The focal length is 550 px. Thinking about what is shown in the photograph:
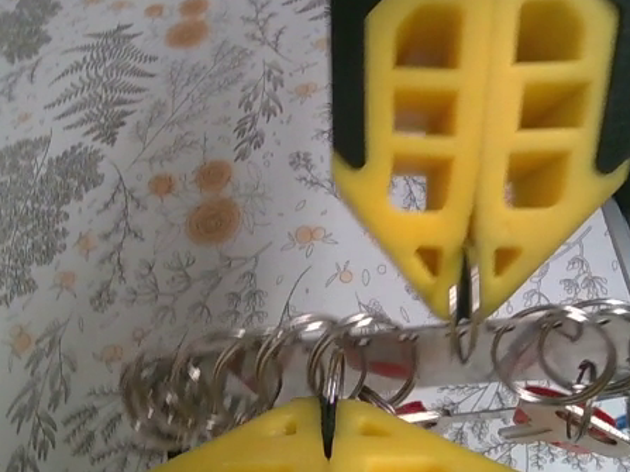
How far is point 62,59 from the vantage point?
50.2cm

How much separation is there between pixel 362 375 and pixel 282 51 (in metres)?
0.404

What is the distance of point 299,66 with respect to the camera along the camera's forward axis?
455mm

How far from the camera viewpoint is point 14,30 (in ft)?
1.772

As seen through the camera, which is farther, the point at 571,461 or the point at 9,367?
the point at 9,367

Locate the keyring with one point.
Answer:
[243, 369]

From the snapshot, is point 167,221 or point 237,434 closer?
point 237,434

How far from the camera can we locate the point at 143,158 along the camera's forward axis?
1.381 feet

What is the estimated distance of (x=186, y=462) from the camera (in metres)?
0.070

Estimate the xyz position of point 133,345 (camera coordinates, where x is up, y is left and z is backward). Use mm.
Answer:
(-67, 111, -335)

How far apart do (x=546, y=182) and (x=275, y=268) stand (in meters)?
0.265

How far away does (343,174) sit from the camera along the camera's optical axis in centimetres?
9.5

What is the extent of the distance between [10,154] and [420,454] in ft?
1.521

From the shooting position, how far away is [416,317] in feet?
1.057

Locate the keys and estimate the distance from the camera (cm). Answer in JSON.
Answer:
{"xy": [557, 423], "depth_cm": 12.0}

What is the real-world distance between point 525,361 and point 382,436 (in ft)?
0.144

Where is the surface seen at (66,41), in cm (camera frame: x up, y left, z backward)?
(18.6, 23.7, -51.8)

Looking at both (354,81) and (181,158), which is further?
(181,158)

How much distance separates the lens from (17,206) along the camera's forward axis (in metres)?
0.410
